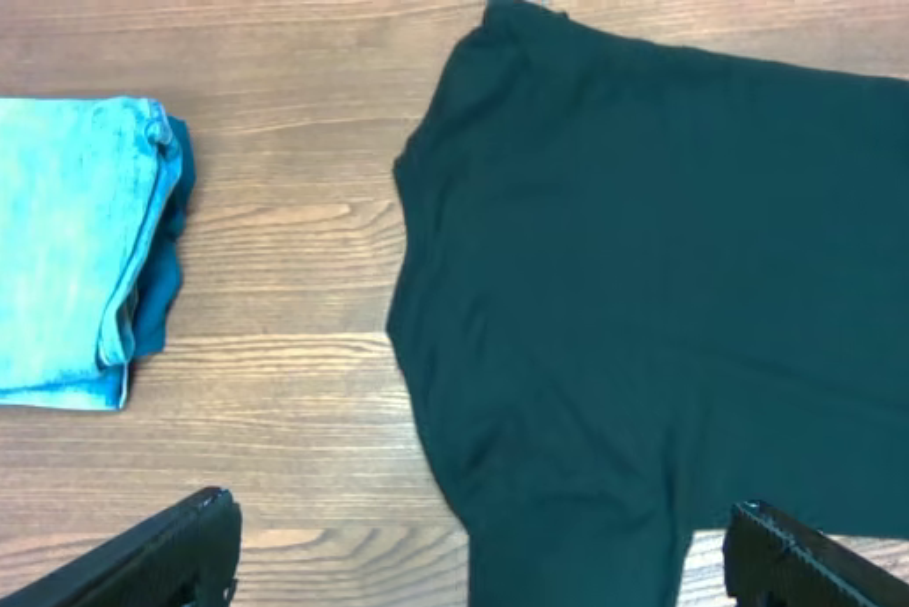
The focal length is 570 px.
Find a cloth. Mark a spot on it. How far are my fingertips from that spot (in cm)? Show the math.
Where the fingertips would meet: at (481, 520), depth ≈ 9.5 cm
Cloth: at (57, 176), depth ≈ 43.8 cm
Forward = object depth − fingertip depth = 43.8 − 9.5 = 34.3 cm
Right of the fingertips ≈ -33.2 cm
Down from the fingertips ≈ -14.3 cm
Straight-line distance = √(forward² + right² + down²) = √(34.3² + (-33.2)² + (-14.3)²) = 49.8 cm
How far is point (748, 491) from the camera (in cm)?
45.9
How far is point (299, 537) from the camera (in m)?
0.457
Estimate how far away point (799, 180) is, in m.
0.529
